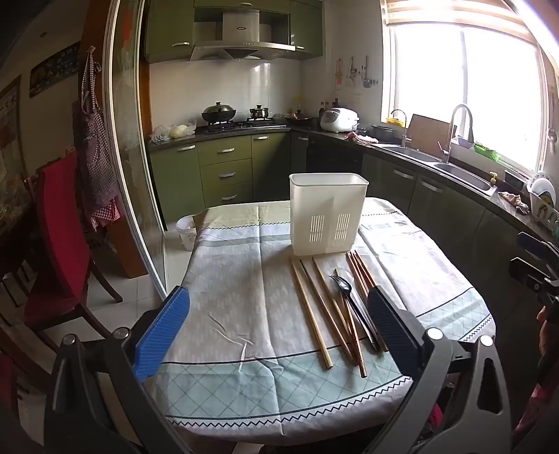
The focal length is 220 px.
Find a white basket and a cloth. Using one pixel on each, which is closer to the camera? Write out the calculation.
White basket: at (327, 202), depth ≈ 37.9 cm
Cloth: at (241, 372), depth ≈ 23.7 cm
Depths: 23.7 < 37.9
Answer: cloth
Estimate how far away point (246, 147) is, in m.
1.774
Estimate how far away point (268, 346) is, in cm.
27.4
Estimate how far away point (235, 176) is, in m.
1.875
